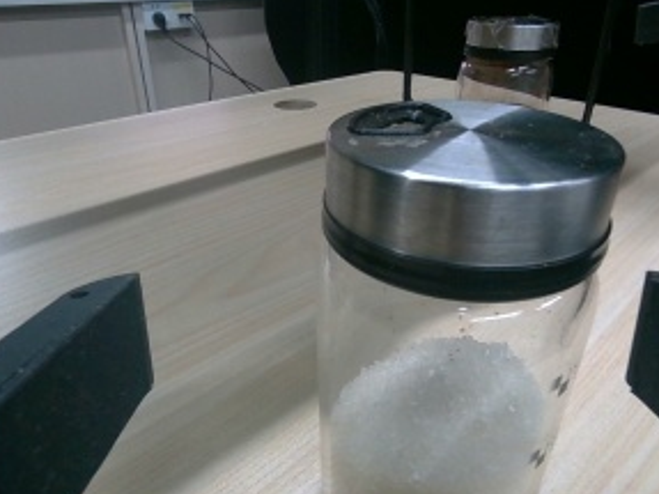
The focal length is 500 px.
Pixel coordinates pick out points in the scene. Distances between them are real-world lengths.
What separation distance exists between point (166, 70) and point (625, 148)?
1.531 meters

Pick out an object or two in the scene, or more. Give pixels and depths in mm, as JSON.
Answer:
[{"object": "white jar", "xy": [462, 320], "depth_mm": 88}, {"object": "orange jar", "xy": [510, 53], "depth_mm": 306}]

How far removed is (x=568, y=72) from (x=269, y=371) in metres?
1.118

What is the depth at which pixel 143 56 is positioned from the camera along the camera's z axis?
159.5 cm

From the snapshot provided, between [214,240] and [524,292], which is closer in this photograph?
[524,292]

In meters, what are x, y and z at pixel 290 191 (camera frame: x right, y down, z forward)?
(-0.028, -0.041, 0.370)

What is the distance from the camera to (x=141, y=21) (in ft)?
5.077

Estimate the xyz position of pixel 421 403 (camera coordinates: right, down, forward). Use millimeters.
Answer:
(18, 31, 98)

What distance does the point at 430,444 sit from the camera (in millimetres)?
102

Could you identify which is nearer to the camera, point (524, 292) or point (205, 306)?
point (524, 292)

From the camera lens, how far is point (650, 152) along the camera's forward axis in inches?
17.72

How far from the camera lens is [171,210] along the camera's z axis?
1.125ft

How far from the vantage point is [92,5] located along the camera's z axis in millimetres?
1453

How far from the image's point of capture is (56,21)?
140.9 centimetres

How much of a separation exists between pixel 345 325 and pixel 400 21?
148.8 cm

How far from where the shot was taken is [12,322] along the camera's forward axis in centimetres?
23.0

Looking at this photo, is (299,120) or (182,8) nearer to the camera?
(299,120)

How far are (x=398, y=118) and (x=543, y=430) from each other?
7.4cm
